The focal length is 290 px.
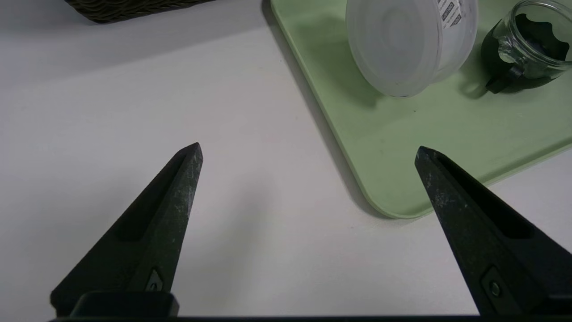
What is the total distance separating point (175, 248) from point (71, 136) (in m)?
0.203

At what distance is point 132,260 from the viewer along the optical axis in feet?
0.223

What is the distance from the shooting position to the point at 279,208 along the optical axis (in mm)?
230

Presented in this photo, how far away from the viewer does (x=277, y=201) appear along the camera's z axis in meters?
0.232

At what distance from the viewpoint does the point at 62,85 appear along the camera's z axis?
0.246 m

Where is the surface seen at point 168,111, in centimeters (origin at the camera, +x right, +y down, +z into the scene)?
(-10.1, -4.4, 24.8)

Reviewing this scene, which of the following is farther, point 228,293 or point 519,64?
point 519,64

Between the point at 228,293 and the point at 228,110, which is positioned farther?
the point at 228,110

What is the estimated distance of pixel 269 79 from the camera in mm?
270

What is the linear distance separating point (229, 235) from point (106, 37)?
0.219 metres

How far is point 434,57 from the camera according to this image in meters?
0.196

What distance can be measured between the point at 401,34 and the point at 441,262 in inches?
7.16

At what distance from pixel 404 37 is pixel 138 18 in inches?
9.68

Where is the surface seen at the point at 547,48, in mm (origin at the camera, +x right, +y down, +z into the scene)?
(262, -114, 285)

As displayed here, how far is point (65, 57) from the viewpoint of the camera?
256 millimetres

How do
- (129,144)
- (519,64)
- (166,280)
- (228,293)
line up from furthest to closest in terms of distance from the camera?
(519,64), (129,144), (228,293), (166,280)

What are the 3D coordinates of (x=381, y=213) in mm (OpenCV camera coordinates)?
(79, 42, 237)

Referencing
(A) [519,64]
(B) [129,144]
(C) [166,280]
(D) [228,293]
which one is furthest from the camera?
(A) [519,64]

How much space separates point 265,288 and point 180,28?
249mm

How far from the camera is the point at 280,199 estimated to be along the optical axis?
9.15 inches

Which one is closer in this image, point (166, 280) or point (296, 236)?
point (166, 280)

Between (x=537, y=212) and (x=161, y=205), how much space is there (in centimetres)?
31.0

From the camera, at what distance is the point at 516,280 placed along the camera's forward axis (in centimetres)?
6.8
